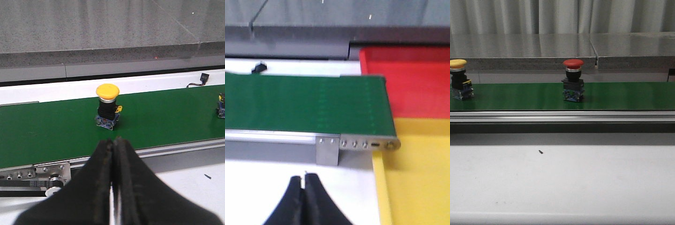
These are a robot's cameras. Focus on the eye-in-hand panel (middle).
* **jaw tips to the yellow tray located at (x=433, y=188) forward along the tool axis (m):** 0.221
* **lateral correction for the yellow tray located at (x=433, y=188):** right
